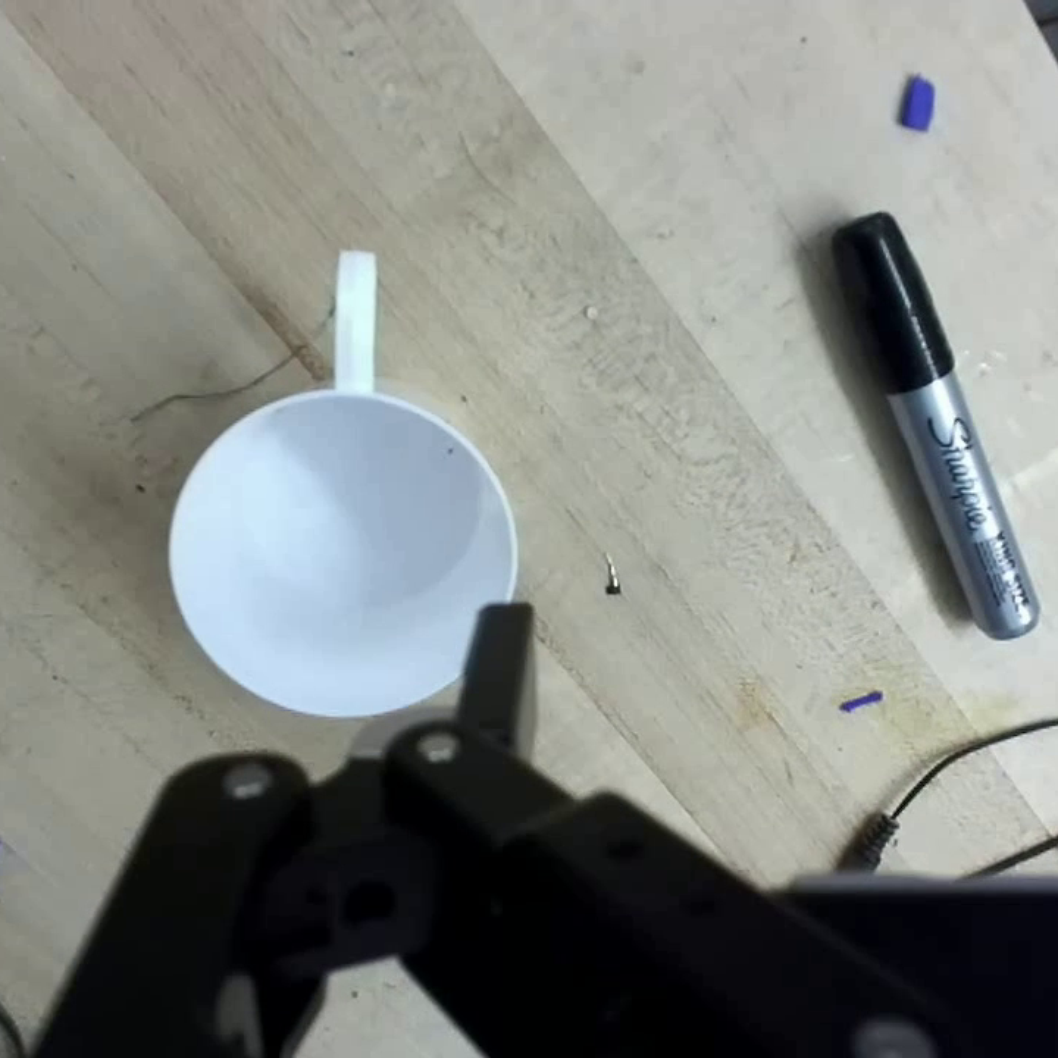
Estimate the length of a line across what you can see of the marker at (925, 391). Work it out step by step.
Physical span: about 13.9 cm
Endpoints: (857, 220), (1022, 634)
Span in the image = sqrt((1022 - 857)^2 + (634 - 220)^2) = 446 px
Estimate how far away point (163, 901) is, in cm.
9.0
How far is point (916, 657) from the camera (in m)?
0.36
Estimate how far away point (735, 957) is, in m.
0.08
